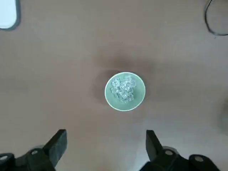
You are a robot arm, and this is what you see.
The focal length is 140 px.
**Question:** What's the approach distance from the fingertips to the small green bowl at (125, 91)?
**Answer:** about 27.7 cm

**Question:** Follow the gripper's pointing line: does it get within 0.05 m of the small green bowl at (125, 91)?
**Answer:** yes

